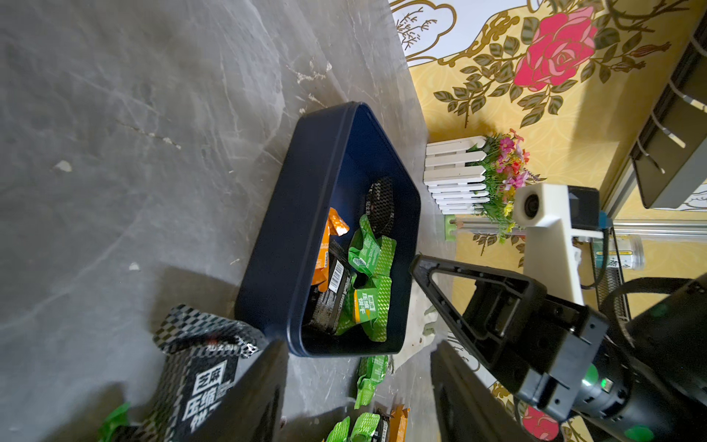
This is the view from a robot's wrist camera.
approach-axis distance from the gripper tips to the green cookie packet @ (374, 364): 13.3 centimeters
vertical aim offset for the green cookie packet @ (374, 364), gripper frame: Down: 20.8 centimeters
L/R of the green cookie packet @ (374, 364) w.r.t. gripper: Right
